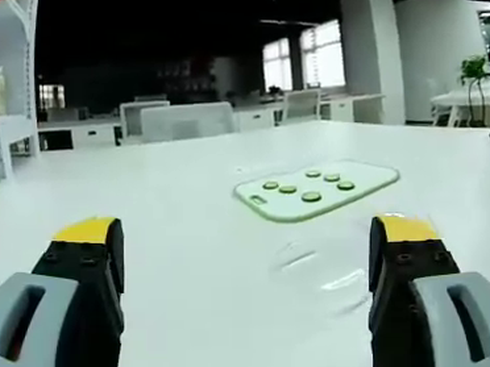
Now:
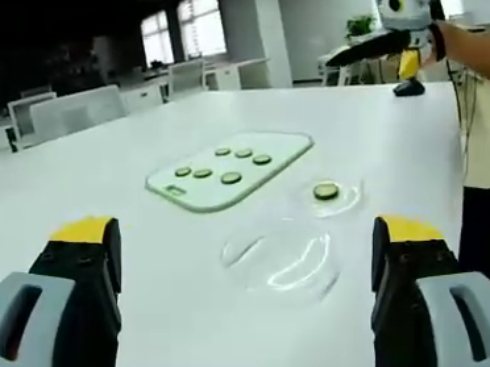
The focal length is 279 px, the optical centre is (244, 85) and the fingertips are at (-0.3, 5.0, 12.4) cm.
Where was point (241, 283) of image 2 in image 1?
[287, 288]
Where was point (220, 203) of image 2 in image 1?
[294, 216]
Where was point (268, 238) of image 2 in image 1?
[325, 253]
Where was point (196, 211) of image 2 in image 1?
[271, 219]
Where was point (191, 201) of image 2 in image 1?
[268, 211]
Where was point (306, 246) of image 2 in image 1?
[357, 265]
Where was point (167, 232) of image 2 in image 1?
[238, 232]
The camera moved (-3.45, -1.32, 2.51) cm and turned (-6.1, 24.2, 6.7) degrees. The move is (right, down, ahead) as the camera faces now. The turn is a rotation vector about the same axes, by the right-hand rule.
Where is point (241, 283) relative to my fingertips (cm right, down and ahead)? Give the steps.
In image 1: (287, 288)
Lens distortion: too large to triangulate
Estimated depth ≈ 20.1 cm
Right of the camera ≈ -0.2 cm
Down from the camera ≈ 17.5 cm
Offset = (right, down, depth) - fingertips = (-0.2, 17.5, 20.1) - (-0.3, 5.0, 12.4) = (0.1, 12.5, 7.7) cm
Would closing now pinch that exact spot? no
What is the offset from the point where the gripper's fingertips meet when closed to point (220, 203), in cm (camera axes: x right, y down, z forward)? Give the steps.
In image 1: (294, 216)
Lens distortion: too large to triangulate
Estimated depth ≈ 34.3 cm
Right of the camera ≈ -3.1 cm
Down from the camera ≈ 15.5 cm
Offset = (right, down, depth) - fingertips = (-3.1, 15.5, 34.3) - (-0.3, 5.0, 12.4) = (-2.8, 10.5, 21.9) cm
Would closing now pinch that exact spot? no
